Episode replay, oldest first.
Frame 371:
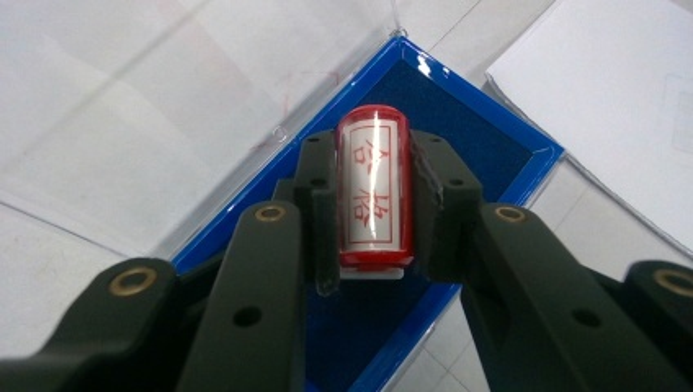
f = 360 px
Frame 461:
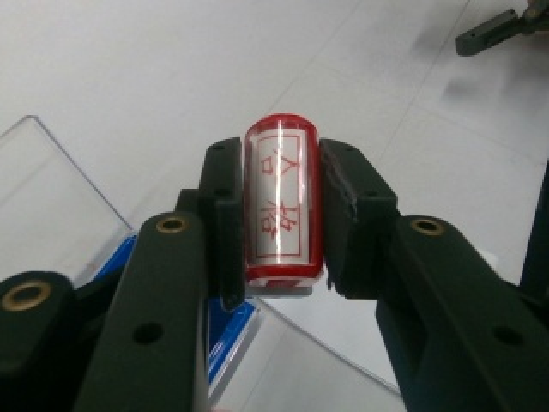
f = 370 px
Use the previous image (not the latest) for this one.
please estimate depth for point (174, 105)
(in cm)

16.1 cm

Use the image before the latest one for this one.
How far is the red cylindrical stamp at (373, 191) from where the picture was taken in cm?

10.1 cm

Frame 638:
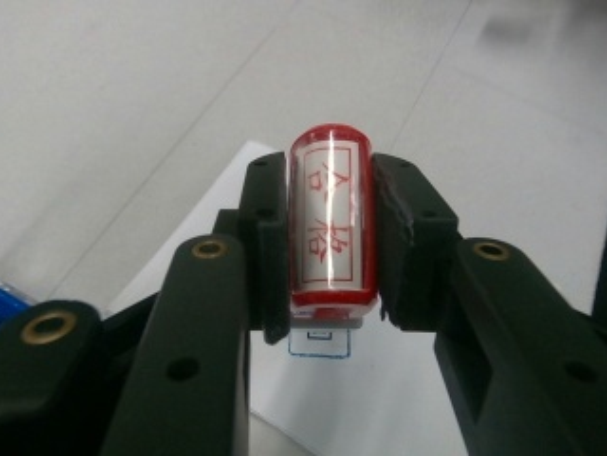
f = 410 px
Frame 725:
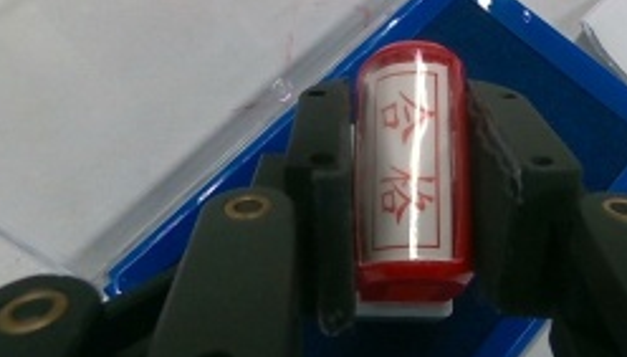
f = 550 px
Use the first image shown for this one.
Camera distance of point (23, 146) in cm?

15.6 cm

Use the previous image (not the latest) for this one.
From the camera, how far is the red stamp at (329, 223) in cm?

10.2 cm

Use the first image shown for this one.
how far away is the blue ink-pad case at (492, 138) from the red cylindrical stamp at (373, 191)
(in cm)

6.6 cm

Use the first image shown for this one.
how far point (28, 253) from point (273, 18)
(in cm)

14.8 cm

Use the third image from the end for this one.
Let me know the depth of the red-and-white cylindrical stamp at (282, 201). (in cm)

10.2 cm

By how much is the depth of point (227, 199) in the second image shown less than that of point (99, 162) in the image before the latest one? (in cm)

10.5 cm

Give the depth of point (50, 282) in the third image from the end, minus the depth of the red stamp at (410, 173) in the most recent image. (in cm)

-3.9 cm

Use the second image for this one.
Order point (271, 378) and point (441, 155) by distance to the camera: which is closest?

point (271, 378)

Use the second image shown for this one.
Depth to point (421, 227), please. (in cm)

8.2 cm

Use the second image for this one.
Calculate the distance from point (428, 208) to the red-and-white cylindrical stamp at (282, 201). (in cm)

18.4 cm

